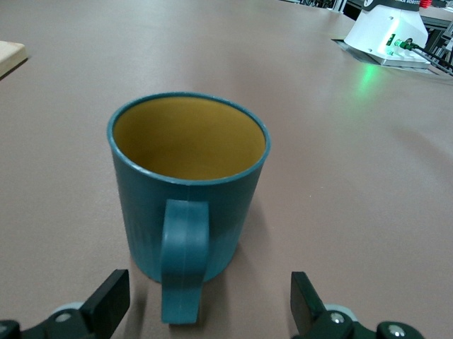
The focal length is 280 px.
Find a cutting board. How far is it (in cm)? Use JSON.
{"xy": [13, 53], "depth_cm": 35.0}
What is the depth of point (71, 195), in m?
0.209
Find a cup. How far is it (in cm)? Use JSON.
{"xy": [191, 151], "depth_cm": 18.1}
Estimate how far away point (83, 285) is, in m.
0.159
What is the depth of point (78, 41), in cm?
46.5
